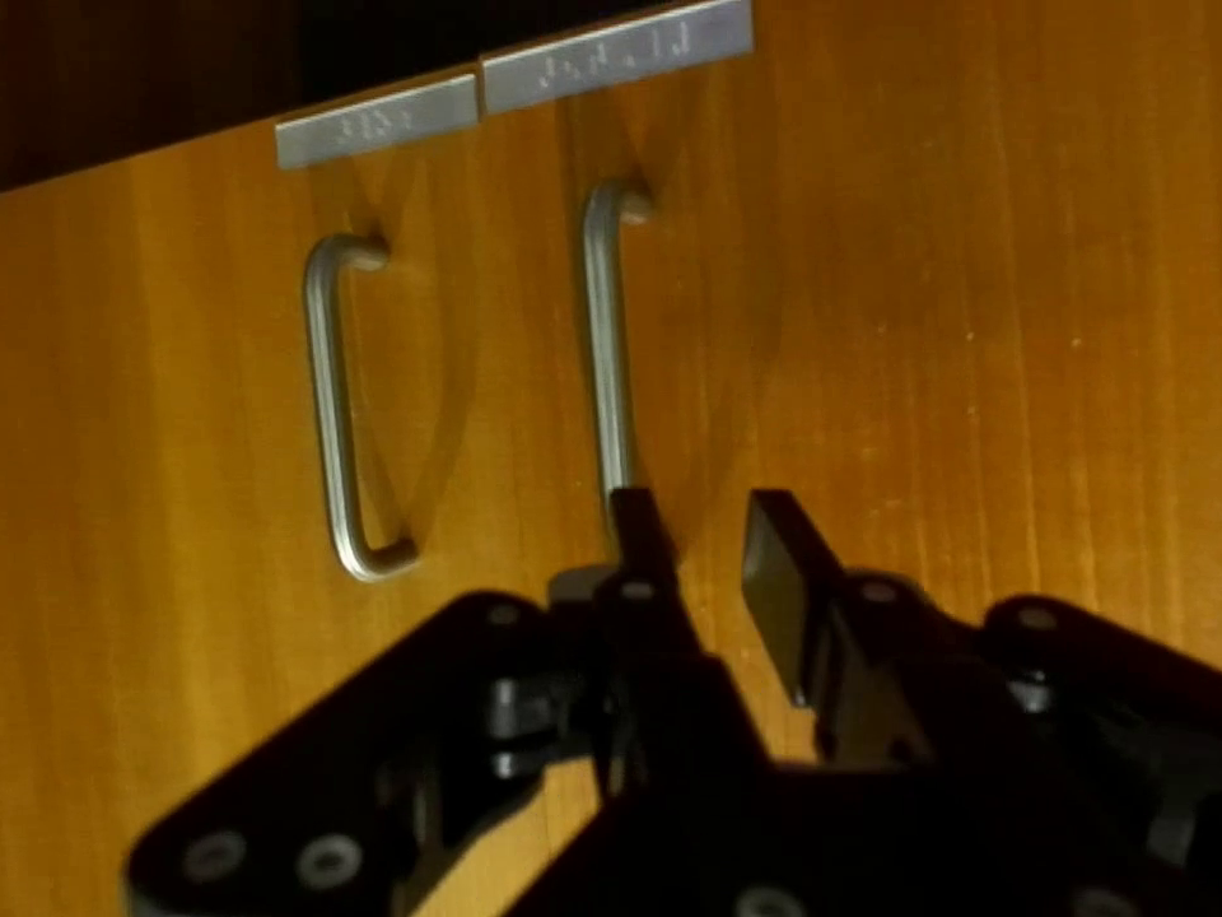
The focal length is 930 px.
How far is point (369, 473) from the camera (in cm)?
30.1
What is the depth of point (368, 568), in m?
0.274
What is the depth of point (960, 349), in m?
0.219
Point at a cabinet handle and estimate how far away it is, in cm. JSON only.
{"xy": [619, 201], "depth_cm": 22.6}
